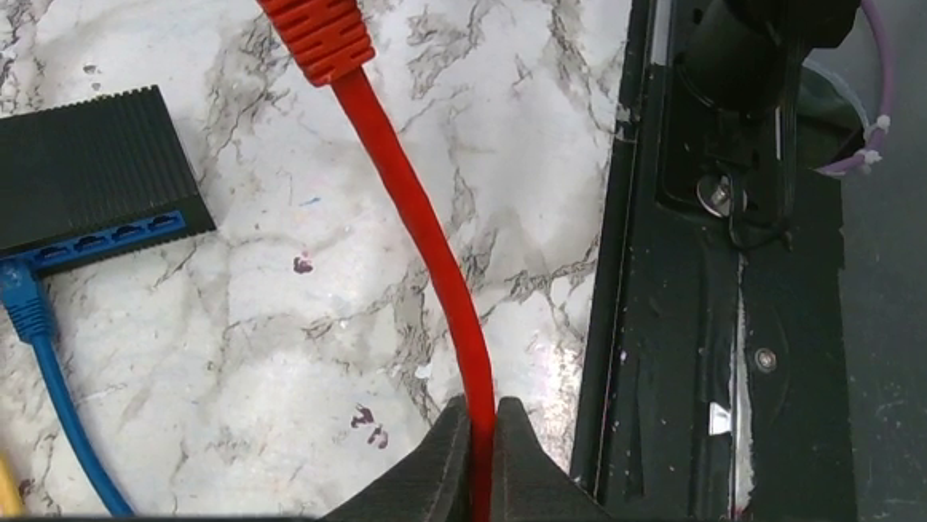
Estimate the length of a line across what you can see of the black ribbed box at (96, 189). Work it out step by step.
True size: about 7.0 cm
Endpoints: (77, 104), (111, 256)
Size in the image = sqrt((111 - 77)^2 + (256 - 104)^2) = 156 px
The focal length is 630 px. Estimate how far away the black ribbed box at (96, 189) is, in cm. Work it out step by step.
Depth = focal length * true size / size in the image = 630 * 7.0 / 156 = 28.3 cm
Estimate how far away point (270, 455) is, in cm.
25.5
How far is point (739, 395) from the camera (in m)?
0.31
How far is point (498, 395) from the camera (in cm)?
28.5
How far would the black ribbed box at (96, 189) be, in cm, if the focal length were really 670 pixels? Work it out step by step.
Depth = focal length * true size / size in the image = 670 * 7.0 / 156 = 30.1 cm
